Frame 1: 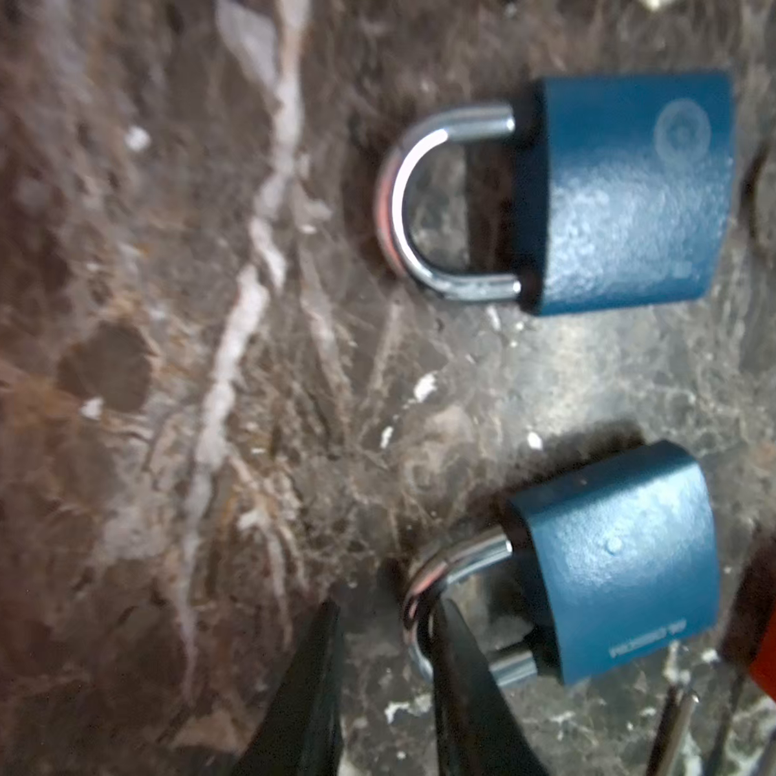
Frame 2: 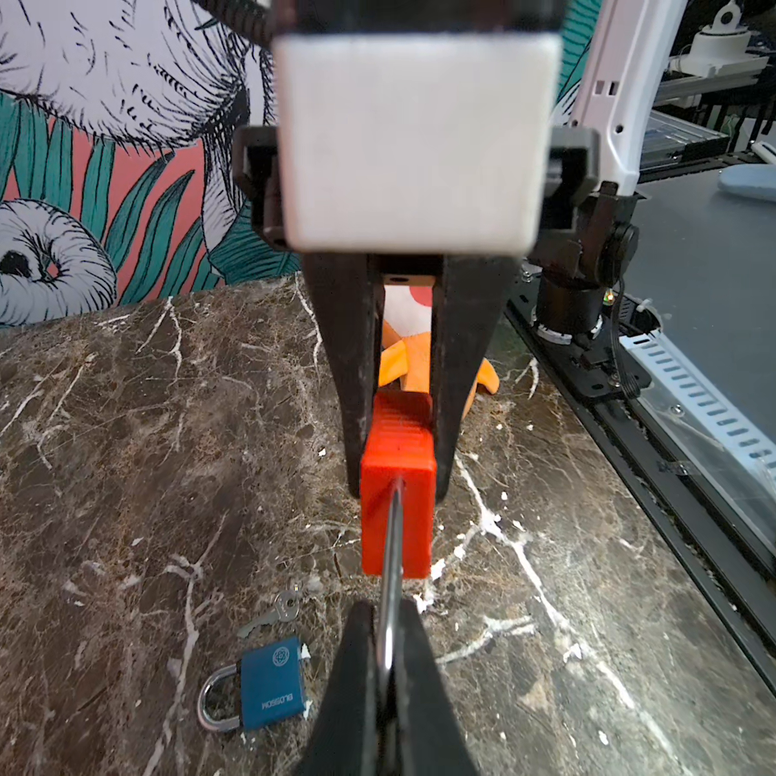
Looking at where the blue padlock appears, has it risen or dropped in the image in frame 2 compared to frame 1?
Dropped
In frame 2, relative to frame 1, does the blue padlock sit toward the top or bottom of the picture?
Bottom
